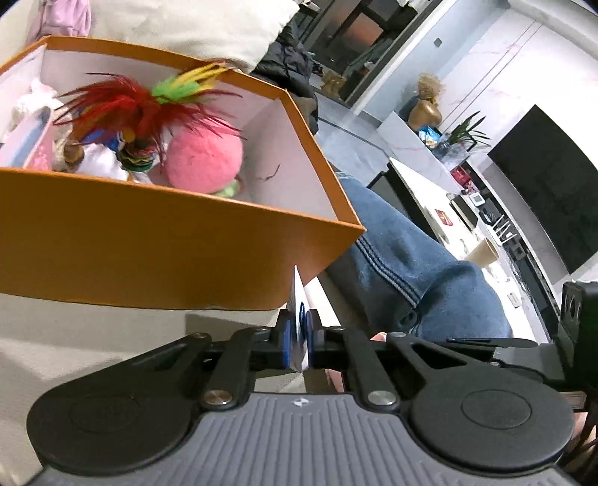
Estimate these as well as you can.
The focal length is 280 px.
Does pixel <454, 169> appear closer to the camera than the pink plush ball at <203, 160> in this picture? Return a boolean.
false

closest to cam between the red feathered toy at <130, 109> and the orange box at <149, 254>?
orange box

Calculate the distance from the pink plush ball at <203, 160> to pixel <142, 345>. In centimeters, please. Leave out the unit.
16.3

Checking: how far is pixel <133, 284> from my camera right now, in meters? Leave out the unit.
0.150

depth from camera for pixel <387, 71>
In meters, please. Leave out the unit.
2.319

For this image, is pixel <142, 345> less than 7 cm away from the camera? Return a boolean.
false

